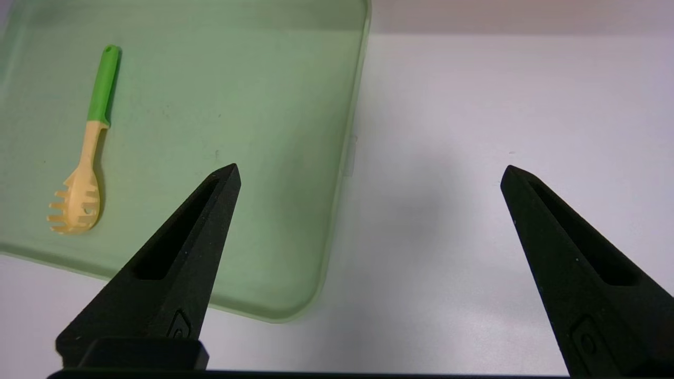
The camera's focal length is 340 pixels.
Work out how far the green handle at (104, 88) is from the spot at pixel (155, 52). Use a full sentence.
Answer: A straight line from the green handle at (104, 88) to the spot at pixel (155, 52) would be 2.1 in long.
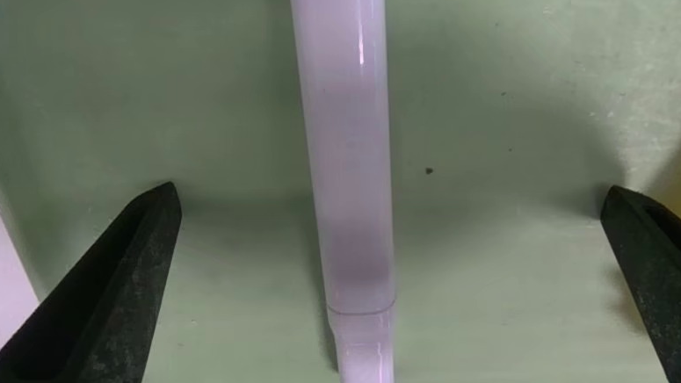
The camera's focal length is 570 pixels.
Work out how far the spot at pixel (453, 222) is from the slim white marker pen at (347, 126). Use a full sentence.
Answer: A straight line from the spot at pixel (453, 222) to the slim white marker pen at (347, 126) would be 1.6 in long.
